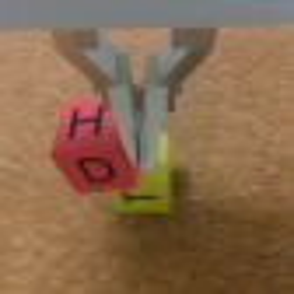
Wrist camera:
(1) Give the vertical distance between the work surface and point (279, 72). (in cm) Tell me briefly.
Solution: Point (279, 72) is 0.0 cm above the work surface.
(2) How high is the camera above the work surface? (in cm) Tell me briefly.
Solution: The lens's height over the work surface is 19.8 cm.
